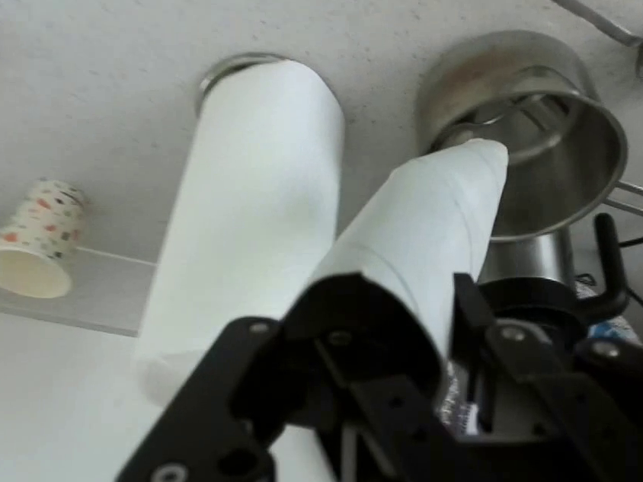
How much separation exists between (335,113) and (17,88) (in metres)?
0.299

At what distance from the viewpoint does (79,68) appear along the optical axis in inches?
20.28

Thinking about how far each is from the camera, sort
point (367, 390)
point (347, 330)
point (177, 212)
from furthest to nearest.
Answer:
point (177, 212) > point (347, 330) > point (367, 390)

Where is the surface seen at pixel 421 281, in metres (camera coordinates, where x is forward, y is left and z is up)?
(0.150, -0.027, -0.011)

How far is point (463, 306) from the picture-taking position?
14.7cm

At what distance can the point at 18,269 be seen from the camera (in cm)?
58.6

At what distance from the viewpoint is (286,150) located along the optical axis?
43.4cm

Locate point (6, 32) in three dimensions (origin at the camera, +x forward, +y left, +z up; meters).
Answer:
(0.489, 0.269, 0.179)

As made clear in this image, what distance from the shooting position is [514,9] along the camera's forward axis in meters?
0.454

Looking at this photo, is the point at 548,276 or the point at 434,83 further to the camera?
the point at 548,276

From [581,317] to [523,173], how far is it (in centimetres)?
14.6

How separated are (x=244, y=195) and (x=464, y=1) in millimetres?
239

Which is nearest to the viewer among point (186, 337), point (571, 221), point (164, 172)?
point (186, 337)

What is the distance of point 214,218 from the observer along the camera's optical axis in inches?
15.33

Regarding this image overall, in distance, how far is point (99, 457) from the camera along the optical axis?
58.9 cm

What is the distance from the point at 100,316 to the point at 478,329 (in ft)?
2.065

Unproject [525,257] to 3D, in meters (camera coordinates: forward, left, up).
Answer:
(0.523, -0.193, -0.016)

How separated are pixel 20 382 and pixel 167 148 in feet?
0.978

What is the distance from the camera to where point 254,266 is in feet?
1.200

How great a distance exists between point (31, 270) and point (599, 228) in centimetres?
58.2

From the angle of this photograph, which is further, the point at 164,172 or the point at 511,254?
the point at 164,172

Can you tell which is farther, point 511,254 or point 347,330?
point 511,254

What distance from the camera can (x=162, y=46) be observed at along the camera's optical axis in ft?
1.620
